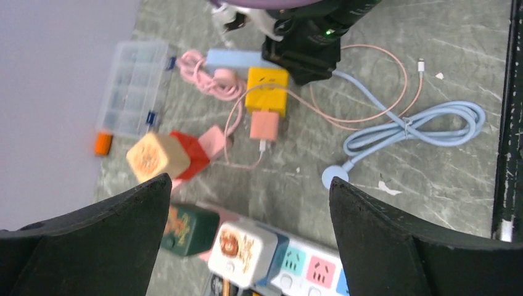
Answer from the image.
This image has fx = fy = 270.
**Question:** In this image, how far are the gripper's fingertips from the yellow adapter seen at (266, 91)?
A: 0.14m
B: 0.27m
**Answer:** B: 0.27m

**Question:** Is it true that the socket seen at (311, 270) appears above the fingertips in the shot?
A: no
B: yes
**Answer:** A: no

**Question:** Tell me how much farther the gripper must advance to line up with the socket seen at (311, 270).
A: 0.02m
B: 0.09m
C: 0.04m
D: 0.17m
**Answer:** A: 0.02m

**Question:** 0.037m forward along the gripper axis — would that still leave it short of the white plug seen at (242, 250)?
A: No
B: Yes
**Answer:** A: No

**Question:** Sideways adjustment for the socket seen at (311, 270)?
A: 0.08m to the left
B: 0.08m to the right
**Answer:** B: 0.08m to the right

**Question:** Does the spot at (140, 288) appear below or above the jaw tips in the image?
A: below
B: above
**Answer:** A: below

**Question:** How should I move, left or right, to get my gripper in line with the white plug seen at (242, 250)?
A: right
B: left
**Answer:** B: left

